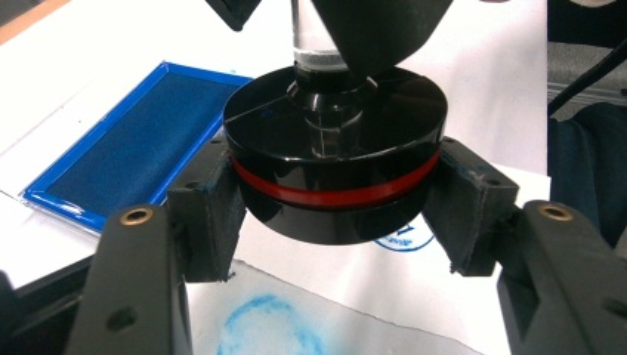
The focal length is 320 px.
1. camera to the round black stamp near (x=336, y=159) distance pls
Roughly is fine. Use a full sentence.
The distance between the lens and the round black stamp near (x=336, y=159) is 7 cm.
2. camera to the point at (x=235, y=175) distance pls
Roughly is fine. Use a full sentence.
The distance between the lens and the point at (x=235, y=175) is 9 cm.
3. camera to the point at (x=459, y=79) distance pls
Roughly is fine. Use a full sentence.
The distance between the lens and the point at (x=459, y=79) is 23 cm.
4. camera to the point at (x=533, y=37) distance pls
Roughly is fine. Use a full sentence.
The distance between the lens and the point at (x=533, y=37) is 25 cm.
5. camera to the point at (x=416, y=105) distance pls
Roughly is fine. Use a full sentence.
The distance between the lens and the point at (x=416, y=105) is 9 cm.
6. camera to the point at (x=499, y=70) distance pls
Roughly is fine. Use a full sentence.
The distance between the lens and the point at (x=499, y=70) is 23 cm.
